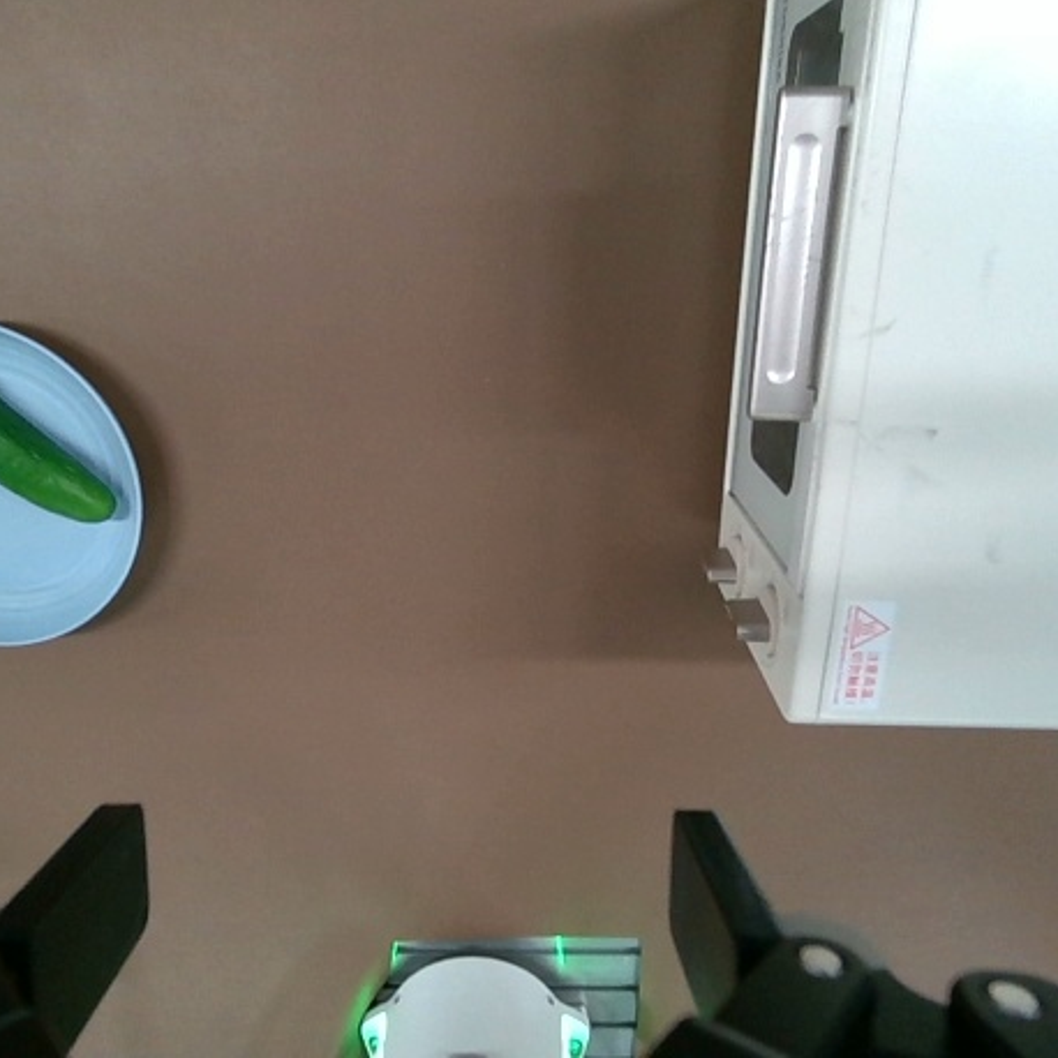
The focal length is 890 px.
[INFO] the handle near (795, 252) estimated length (cm): 13.4
[INFO] width of the handle near (795, 252) in scene (cm): 2.4
[INFO] closer: the handle near (795, 252) or the shut door near (777, 456): handle
[INFO] range to the oven near (1026, 343) (cm): 35.4
